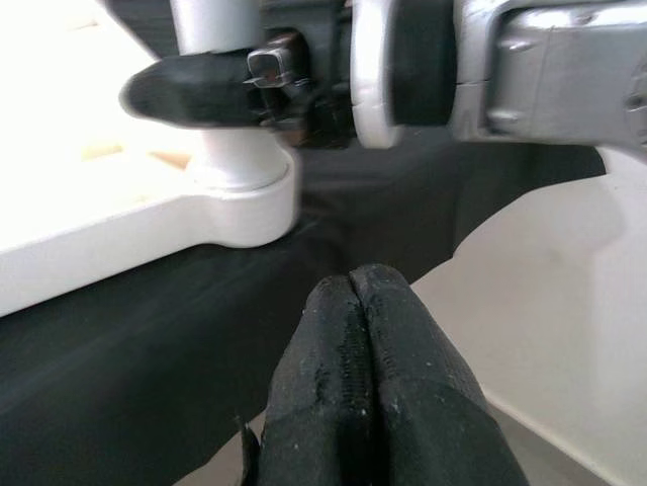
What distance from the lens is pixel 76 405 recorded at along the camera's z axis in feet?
0.594

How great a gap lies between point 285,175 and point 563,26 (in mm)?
140

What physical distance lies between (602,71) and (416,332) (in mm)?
116

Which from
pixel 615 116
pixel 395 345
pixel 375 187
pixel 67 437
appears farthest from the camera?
pixel 375 187

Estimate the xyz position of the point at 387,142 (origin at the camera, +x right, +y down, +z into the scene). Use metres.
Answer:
(0.023, -0.038, 0.159)

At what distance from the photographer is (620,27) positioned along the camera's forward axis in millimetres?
122

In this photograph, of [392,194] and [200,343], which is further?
[392,194]

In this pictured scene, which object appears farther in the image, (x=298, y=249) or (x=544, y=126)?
(x=298, y=249)

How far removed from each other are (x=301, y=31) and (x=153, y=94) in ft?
0.245

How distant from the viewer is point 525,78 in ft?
0.451

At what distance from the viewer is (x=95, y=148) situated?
314mm

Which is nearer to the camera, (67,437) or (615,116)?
(615,116)

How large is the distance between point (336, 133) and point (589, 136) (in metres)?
0.091

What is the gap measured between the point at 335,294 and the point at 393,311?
0.52 inches

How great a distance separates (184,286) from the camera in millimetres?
220

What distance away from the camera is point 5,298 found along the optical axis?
194mm

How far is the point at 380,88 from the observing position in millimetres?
143

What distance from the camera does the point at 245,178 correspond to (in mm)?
208

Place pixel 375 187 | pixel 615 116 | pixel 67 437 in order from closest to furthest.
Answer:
pixel 615 116
pixel 67 437
pixel 375 187

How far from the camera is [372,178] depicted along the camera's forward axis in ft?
0.925

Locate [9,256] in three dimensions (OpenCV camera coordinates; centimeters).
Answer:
(-14.6, 0.7, 18.8)

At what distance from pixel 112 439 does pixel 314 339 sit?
17.3 cm

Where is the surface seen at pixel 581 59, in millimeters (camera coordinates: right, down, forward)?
(80, -58, 129)
